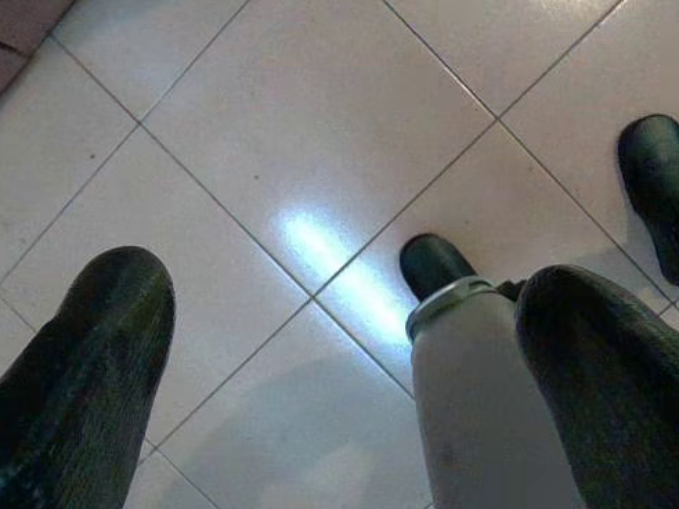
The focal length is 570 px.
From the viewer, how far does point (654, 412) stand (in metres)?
0.07

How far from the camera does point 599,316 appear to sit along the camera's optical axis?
84 mm

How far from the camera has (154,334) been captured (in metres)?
0.09

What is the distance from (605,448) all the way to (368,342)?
23.63 inches

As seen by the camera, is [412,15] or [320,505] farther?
[320,505]

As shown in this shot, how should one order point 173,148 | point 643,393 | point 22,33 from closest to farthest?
point 643,393 < point 22,33 < point 173,148

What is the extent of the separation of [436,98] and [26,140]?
484mm

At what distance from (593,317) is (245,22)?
615 millimetres

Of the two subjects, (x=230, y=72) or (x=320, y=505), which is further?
(x=320, y=505)

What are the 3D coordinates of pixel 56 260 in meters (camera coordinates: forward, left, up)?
(0.676, 0.355, -0.008)

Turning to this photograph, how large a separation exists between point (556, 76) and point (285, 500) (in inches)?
23.84

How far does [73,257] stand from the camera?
2.211 feet

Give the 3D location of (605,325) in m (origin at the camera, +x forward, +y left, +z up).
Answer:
(0.082, -0.038, -0.010)

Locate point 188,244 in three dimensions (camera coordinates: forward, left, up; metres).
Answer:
(0.665, 0.183, 0.013)

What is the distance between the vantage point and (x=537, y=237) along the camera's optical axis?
2.115 ft

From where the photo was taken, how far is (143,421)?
8.8 cm

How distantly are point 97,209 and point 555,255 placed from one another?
0.54m

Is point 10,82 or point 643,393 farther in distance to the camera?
point 10,82

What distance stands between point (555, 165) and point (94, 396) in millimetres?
639

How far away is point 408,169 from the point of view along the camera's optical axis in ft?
2.08

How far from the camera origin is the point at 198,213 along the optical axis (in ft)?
2.16

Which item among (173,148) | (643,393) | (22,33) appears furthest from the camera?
(173,148)

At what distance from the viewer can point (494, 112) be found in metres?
0.63
